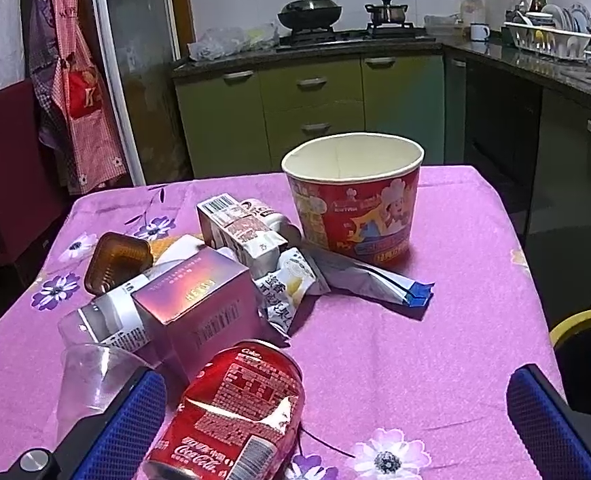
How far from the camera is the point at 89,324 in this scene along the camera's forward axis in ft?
0.991

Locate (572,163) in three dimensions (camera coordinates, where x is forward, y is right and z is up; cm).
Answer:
(88.3, 69.7, 20.4)

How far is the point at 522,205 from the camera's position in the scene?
121.3 centimetres

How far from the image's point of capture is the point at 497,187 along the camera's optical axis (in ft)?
4.606

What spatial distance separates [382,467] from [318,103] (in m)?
1.835

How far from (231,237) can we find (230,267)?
0.084 meters

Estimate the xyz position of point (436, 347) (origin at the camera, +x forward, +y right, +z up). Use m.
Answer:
(0.308, 0.110, -0.085)

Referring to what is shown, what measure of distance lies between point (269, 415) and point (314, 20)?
2019mm

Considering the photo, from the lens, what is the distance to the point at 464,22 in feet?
6.830

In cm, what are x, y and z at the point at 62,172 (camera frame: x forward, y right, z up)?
(138.9, -88.1, 26.0)

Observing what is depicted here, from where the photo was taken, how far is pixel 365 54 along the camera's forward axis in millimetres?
1767

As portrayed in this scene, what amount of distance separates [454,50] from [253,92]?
927 mm

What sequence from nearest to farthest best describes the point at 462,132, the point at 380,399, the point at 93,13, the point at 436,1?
the point at 380,399, the point at 93,13, the point at 462,132, the point at 436,1

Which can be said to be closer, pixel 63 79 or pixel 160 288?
pixel 160 288

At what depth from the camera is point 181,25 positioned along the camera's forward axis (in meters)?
2.027

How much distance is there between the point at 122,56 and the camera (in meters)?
1.373

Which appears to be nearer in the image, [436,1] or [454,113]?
[454,113]

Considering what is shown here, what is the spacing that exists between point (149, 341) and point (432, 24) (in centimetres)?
241.3

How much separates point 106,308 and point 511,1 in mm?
2294

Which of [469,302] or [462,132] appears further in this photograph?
[462,132]

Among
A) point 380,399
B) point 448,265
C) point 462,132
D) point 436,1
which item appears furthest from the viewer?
point 436,1

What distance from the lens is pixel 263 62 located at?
1.803 metres

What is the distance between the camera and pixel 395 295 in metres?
0.349
